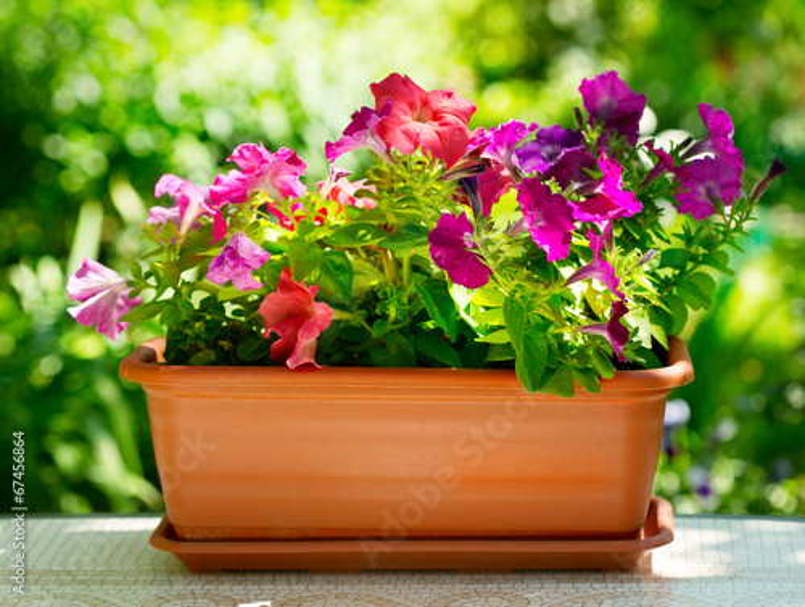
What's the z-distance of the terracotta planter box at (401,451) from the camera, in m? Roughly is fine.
1.02 metres.

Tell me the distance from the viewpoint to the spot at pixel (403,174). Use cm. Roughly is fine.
101 centimetres.

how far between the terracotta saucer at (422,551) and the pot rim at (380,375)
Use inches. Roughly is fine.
5 inches.

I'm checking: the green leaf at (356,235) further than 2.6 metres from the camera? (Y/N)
N.

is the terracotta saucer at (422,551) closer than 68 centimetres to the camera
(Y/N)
N.

